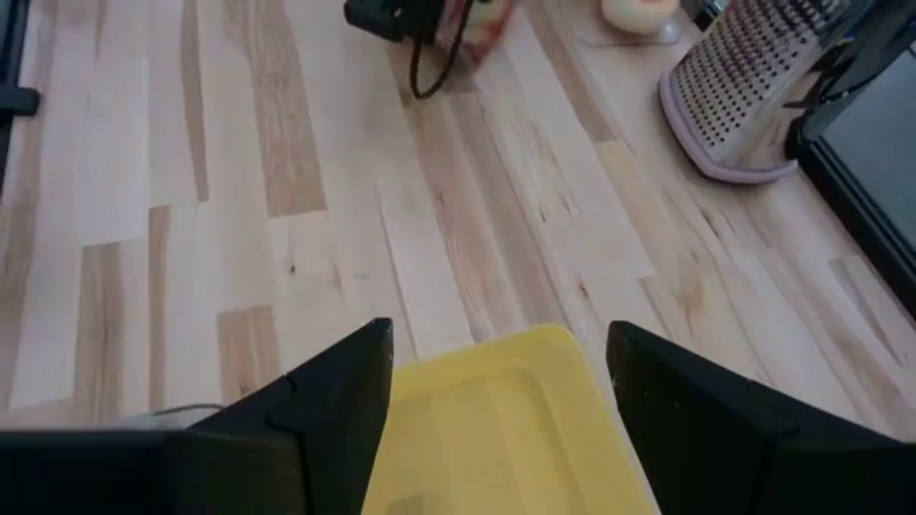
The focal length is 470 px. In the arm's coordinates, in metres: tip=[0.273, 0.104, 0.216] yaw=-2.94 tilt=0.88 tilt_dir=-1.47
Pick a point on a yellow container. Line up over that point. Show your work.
Yellow container: at (504, 442)
Spot straight below the gripper: (430, 456)
Offset right in the image ≈ 0.050 m
Offset up in the image ≈ 0.010 m
Image right, in the arm's axes = (cos(yaw), sin(yaw)) = (cos(-2.94), sin(-2.94)) = (-0.980, -0.200)
Image up, in the arm's axes = (-sin(yaw), cos(yaw)) = (0.200, -0.980)
Move = offset right × image right + offset up × image up = 0.050 × (-0.980, -0.200) + 0.010 × (0.200, -0.980) = (-0.047, -0.020) m
Target = tip + move = (0.273, 0.104) + (-0.047, -0.020) = (0.226, 0.084) m
Length of the move = √((-0.047)² + (-0.020)²) = 0.051 m
Lined up before the move (within 0.02 m)? 0.051 ≥ 0.02, so no
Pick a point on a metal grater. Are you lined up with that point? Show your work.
Metal grater: at (726, 86)
Spot straight below the gripper: (430, 456)
Offset right in the image ≈ 0.253 m
Offset up in the image ≈ 0.307 m
Image right, in the arm's axes = (cos(yaw), sin(yaw)) = (cos(-2.94), sin(-2.94)) = (-0.980, -0.200)
Image up, in the arm's axes = (-sin(yaw), cos(yaw)) = (0.200, -0.980)
Move = offset right × image right + offset up × image up = 0.253 × (-0.980, -0.200) + 0.307 × (0.200, -0.980) = (-0.187, -0.351) m
Target = tip + move = (0.273, 0.104) + (-0.187, -0.351) = (0.086, -0.247) m
Length of the move = √((-0.187)² + (-0.351)²) = 0.398 m
Lined up (within 0.02 m)? 0.398 ≥ 0.02, so no
